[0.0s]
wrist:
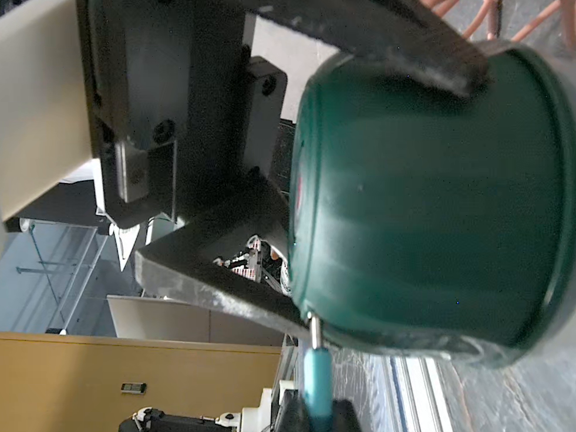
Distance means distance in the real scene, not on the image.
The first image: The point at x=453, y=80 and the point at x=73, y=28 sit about 10.3 cm from each other.
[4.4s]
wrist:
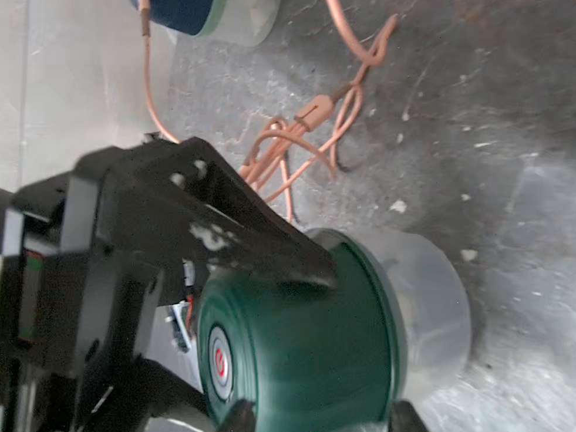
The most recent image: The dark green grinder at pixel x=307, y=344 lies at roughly 14.0 cm from the camera.
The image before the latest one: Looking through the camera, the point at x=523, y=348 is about 8.9 cm away.
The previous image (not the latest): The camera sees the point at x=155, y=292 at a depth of 14.9 cm.
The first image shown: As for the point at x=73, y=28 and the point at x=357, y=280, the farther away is the point at x=73, y=28.
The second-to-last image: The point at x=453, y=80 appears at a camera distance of 7.6 cm.
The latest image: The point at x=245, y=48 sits 40.5 cm from the camera.
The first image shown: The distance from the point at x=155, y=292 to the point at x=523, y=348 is 11.8 cm.
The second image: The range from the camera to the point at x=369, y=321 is 15.1 cm.
